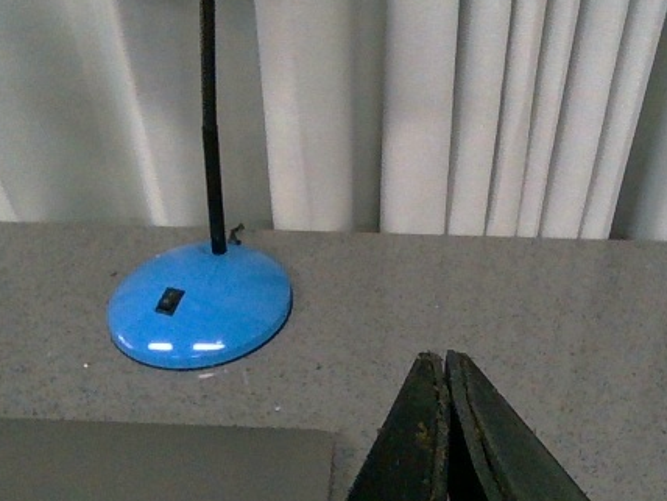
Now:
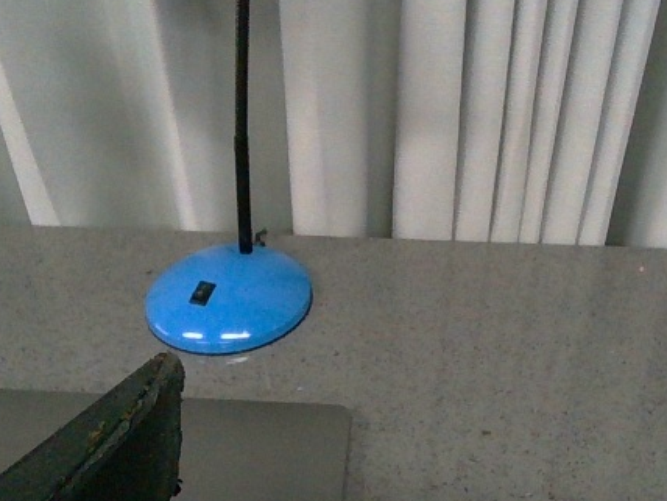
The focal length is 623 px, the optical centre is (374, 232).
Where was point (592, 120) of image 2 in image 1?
[599, 106]
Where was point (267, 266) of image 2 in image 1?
[242, 267]
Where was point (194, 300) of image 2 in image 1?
[159, 309]
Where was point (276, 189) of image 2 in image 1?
[253, 181]
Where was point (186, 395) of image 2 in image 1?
[150, 422]
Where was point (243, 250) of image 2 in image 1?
[216, 250]
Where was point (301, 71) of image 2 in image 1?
[277, 51]
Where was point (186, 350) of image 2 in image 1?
[152, 365]
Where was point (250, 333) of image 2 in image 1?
[223, 343]
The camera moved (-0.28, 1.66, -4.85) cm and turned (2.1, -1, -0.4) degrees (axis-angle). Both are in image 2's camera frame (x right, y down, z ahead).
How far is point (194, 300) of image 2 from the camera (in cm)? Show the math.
Same point in image 1: (159, 309)
Lens distortion: small
With the camera's turn undone = (159, 309) rotated by (-2.1, 1, 0.4) degrees = (169, 330)
Shift in y = 330 - 300 = 30 px
Pixels from centre = 330 - 232 = 98 px
Depth = (focal length · move down - pixels from centre · move ahead) / shift = (623 · 1.66 - 98 · (-4.85)) / 30 = (1034.18 - (-475.3)) / 30 = 1509.48 / 30 = 50.3 cm
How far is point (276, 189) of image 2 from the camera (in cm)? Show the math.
Same point in image 1: (253, 181)
Lens distortion: small
With the camera's turn undone = (253, 181) rotated by (-2.1, 1, 0.4) degrees = (265, 203)
Shift in y = 203 - 189 = 14 px
Pixels from centre = 203 - 232 = -29 px
Depth = (focal length · move down - pixels from centre · move ahead) / shift = (623 · 1.66 - (-29) · (-4.85)) / 14 = (1034.18 - 140.65) / 14 = 893.53 / 14 = 63.8 cm
